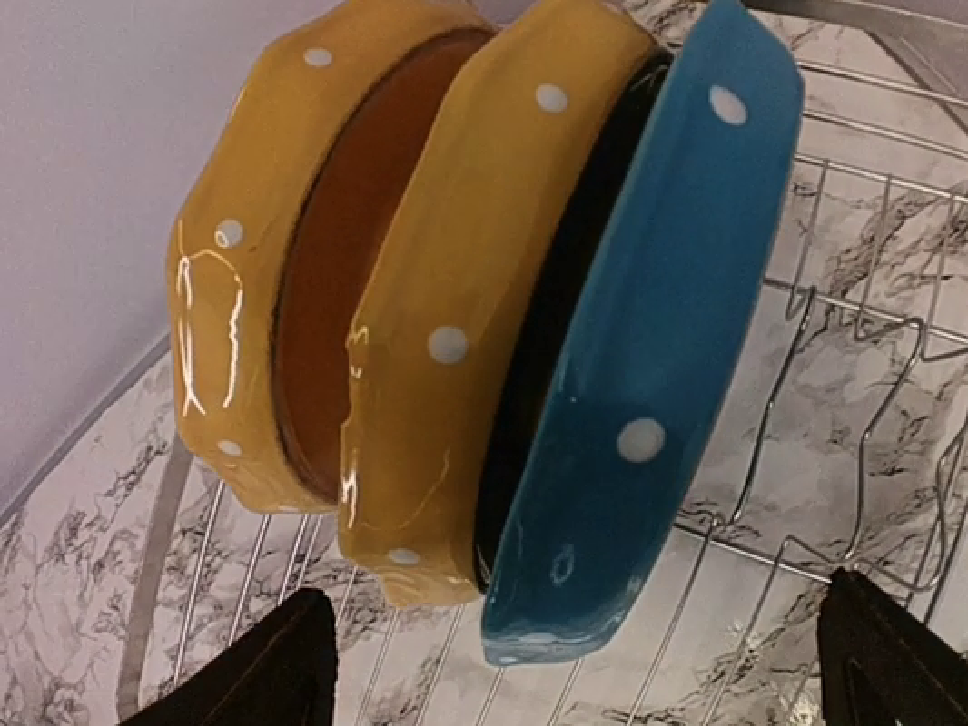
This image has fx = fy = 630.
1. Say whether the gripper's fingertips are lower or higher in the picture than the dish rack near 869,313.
The gripper's fingertips are lower in the picture.
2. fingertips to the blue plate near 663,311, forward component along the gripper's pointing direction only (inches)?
The blue plate near 663,311 is 0.8 inches ahead.
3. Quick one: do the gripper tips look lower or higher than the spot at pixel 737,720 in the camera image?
The gripper tips are higher in the camera image.
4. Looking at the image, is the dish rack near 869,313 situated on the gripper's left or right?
The answer is right.
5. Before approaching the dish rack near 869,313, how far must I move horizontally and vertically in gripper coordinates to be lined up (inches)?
Move the gripper 5.4 inches right and 1.1 inches down.
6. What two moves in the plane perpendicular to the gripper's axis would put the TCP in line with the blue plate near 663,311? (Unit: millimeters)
Move 13 millimeters right and 47 millimeters up.
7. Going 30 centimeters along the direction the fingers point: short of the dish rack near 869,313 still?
No.
